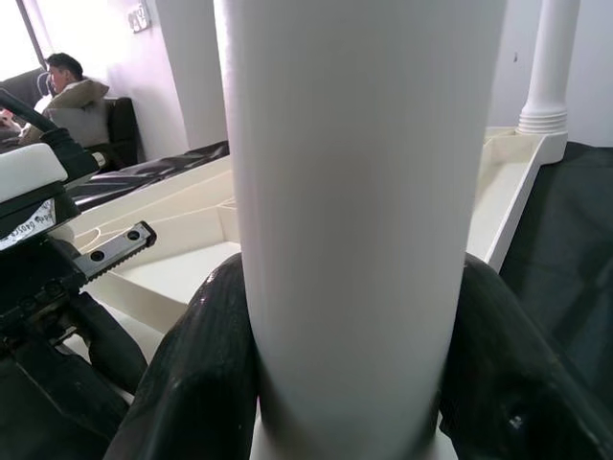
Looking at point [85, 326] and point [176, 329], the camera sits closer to point [176, 329].
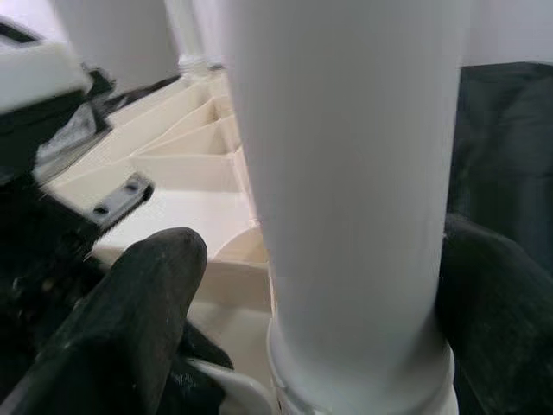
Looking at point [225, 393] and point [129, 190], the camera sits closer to point [225, 393].
